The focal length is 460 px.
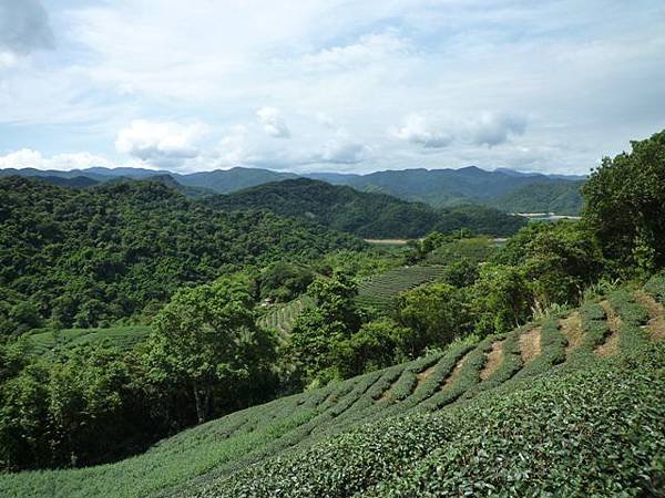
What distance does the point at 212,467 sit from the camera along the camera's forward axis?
17453 mm

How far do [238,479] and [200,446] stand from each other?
15.3 m

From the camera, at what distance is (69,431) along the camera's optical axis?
1101 inches

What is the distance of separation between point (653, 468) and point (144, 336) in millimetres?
61693

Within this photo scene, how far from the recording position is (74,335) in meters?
63.4

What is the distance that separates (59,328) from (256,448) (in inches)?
2686

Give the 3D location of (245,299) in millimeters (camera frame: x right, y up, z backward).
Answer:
(-6905, -4002, -36406)

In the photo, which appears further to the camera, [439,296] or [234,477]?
[439,296]

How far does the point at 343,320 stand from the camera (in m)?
41.4

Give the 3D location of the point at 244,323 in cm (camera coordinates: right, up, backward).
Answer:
(-640, -544, -3334)

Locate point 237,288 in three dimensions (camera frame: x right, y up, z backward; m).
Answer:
(-8.71, -3.62, -42.16)

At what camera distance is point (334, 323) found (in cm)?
3975

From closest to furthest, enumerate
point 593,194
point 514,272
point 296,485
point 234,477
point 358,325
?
point 296,485
point 234,477
point 593,194
point 514,272
point 358,325

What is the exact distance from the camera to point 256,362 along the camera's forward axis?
34.7 m

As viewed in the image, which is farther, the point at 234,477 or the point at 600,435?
the point at 234,477

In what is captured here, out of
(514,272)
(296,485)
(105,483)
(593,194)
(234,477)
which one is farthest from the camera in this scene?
(514,272)

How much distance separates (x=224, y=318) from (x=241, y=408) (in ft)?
26.8

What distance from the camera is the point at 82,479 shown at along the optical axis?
72.6 feet

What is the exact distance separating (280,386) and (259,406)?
28.2ft

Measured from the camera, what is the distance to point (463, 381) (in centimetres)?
1725

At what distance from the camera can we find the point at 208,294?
3353 centimetres

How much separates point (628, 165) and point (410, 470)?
23243 millimetres
